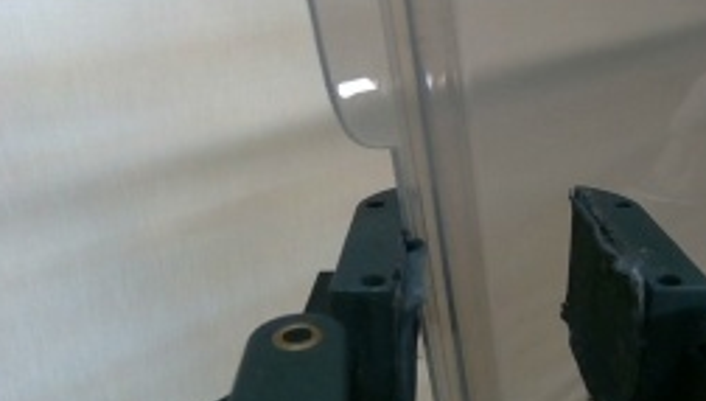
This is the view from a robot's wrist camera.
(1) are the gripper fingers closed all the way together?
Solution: No, there's a wide gap between them.
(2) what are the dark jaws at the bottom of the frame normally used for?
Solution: gripping and holding objects
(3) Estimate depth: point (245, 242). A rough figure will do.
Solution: 17 cm
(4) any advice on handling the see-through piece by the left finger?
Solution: Grip it gently by the edge, since thin clear plastic can flex, crack or scratch.
